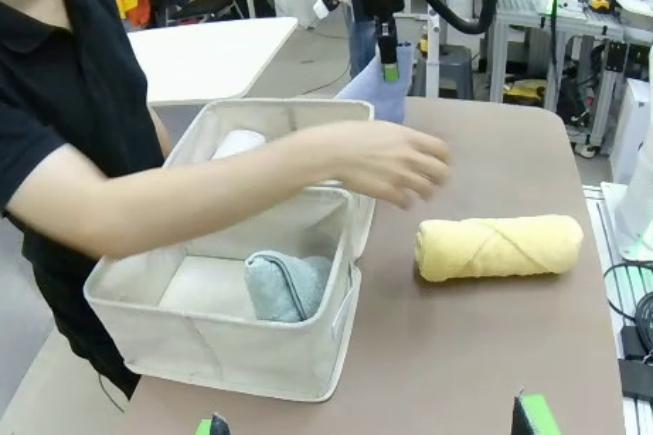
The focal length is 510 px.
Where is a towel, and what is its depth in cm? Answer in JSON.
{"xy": [286, 285], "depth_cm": 48.9}
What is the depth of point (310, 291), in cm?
53.4
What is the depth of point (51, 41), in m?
0.51
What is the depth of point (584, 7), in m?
1.94
